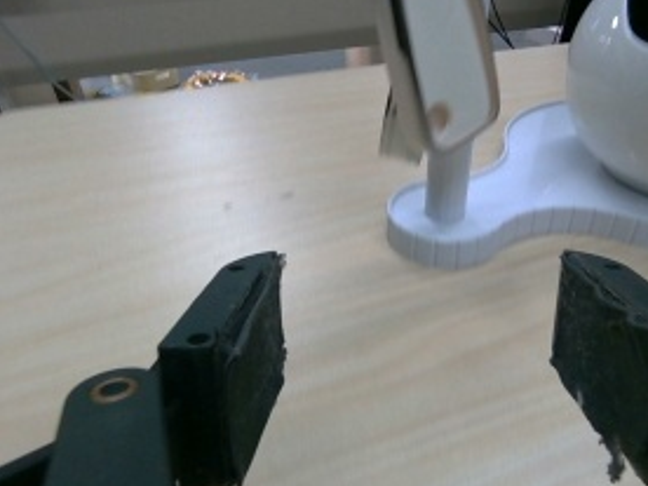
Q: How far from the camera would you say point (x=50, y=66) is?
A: 51.1 inches.
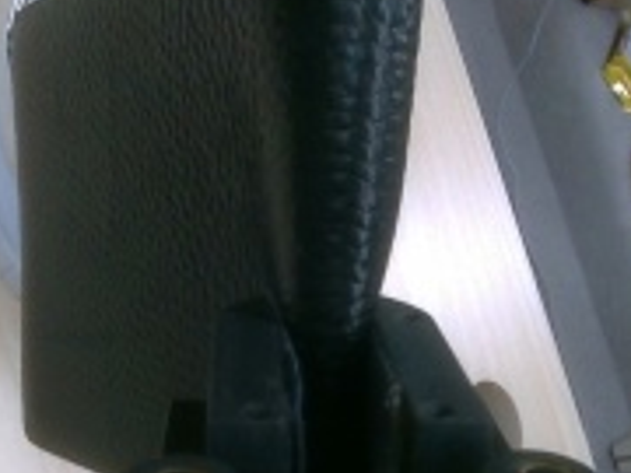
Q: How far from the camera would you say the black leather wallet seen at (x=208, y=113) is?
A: 4.2 inches.
